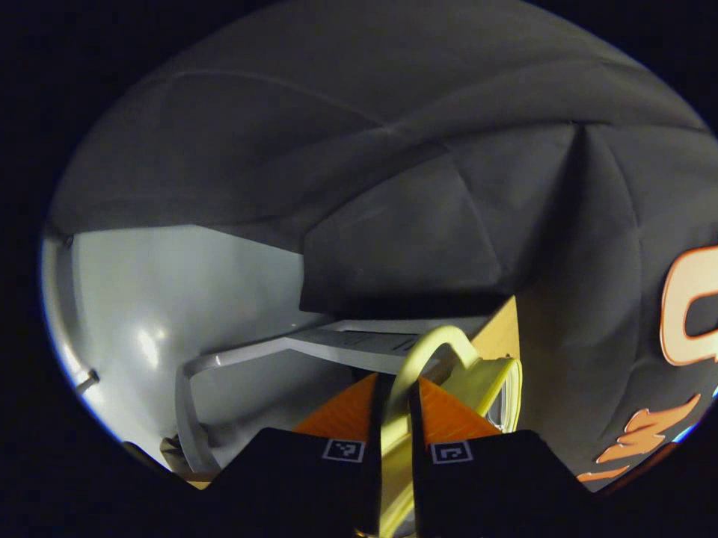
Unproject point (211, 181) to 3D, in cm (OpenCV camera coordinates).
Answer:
(-35.2, -22.5, 44.5)

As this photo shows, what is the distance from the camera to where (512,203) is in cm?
45.7

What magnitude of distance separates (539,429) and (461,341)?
772 mm

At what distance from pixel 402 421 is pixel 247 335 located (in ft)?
2.681

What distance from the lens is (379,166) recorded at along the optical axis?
50.0 cm

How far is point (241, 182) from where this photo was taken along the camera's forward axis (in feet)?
1.576

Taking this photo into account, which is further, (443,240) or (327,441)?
(443,240)

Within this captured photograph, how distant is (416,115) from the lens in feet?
1.056

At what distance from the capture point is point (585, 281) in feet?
1.167

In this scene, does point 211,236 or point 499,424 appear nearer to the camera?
point 499,424

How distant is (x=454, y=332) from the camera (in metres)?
0.163

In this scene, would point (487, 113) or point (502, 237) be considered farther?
point (502, 237)

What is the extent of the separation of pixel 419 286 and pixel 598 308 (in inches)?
20.37

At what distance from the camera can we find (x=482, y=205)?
0.507m

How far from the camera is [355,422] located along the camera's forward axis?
8.3cm

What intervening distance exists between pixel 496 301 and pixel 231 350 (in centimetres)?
83.7

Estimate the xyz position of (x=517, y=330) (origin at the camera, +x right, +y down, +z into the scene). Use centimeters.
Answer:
(42.3, 19.3, 52.7)
